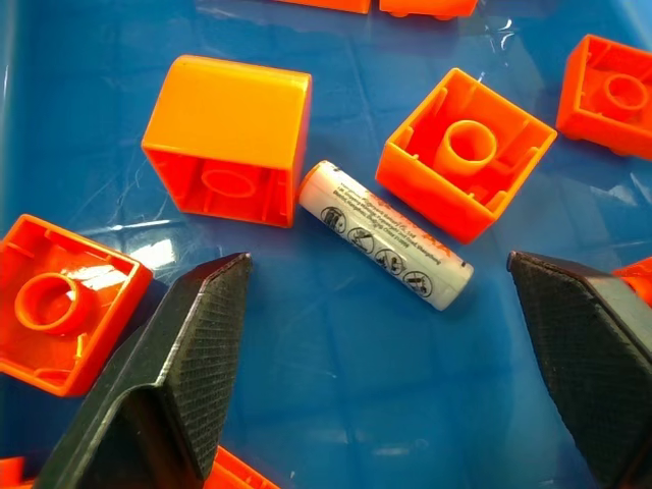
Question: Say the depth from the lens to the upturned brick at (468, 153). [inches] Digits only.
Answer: 4.5

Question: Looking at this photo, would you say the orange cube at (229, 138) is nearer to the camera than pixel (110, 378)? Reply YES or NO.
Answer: NO

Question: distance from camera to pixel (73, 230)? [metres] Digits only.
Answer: 0.108

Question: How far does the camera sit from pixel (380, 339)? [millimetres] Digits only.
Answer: 109

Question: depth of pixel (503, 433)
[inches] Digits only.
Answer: 4.1

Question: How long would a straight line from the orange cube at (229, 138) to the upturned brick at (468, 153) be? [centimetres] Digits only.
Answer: 6.7

